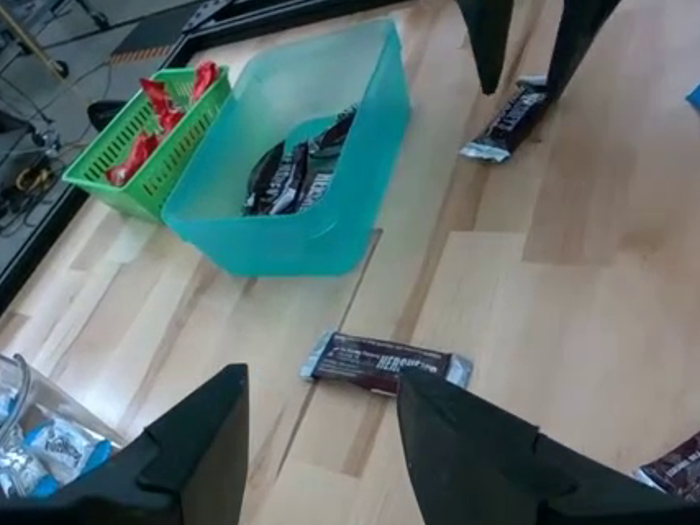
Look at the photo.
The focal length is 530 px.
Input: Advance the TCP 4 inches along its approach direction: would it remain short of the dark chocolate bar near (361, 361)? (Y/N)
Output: Y
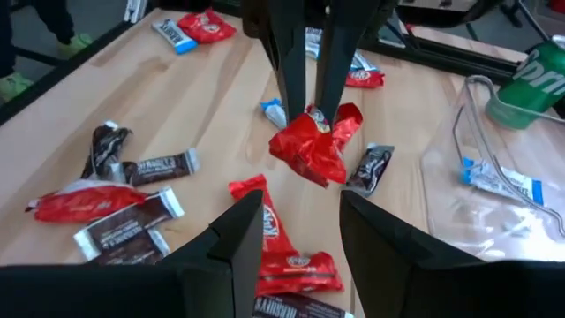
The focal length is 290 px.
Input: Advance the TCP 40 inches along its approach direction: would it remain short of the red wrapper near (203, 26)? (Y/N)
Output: N
